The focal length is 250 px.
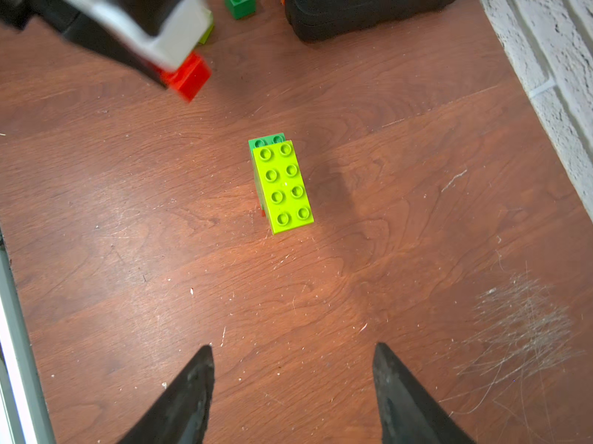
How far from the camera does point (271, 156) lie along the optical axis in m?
0.189

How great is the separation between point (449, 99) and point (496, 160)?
0.105 m

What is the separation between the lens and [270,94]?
317 millimetres

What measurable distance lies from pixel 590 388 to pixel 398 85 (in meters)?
0.456

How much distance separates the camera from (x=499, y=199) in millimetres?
349

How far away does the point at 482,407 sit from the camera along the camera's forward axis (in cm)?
30.8

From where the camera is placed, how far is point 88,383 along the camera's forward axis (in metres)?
0.251

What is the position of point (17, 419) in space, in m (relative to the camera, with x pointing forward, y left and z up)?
(0.238, 0.264, -0.175)

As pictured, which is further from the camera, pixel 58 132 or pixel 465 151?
pixel 465 151

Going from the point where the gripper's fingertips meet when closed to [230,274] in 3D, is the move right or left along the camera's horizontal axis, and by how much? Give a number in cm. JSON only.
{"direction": "left", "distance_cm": 7.5}

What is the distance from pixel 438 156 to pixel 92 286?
443mm

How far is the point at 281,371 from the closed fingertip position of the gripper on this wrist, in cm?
21.1

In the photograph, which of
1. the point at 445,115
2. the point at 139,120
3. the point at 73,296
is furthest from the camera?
the point at 445,115

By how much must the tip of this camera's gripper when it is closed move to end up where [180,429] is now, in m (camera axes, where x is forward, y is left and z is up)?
(-0.026, 0.032, -0.005)

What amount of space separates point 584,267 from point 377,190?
322 mm

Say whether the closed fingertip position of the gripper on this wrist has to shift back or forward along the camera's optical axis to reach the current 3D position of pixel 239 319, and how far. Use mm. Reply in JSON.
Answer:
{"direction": "forward", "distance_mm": 182}

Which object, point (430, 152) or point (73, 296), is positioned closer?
point (73, 296)

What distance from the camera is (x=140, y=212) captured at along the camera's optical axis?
0.912 feet

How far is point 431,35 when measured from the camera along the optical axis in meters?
0.368

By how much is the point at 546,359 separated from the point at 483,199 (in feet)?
0.682

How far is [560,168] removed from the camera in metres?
0.374

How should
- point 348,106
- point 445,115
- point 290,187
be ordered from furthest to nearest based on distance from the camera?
point 445,115 → point 348,106 → point 290,187

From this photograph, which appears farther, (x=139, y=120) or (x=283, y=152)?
(x=139, y=120)

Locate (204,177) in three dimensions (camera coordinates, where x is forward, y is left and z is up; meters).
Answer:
(0.293, 0.109, 0.049)

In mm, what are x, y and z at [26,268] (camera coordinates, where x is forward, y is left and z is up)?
(255, 278, -44)

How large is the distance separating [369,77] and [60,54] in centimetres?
38.2

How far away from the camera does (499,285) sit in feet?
1.087
